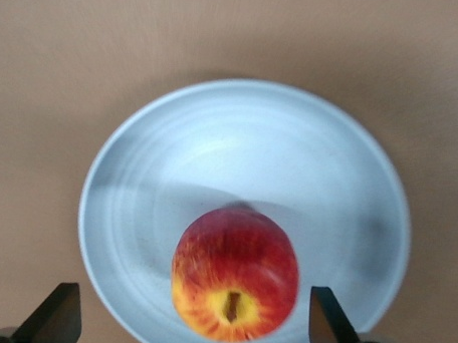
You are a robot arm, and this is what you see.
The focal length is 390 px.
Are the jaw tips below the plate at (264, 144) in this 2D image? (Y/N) Y
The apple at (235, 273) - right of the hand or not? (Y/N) Y
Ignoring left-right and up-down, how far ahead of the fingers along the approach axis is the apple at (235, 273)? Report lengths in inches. 1.3 inches
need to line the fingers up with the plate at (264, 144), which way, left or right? right
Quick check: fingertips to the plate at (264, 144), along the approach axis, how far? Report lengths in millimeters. 74 millimeters
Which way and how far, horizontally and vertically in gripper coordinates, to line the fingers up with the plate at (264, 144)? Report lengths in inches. 1.4 inches to the right / 2.6 inches up
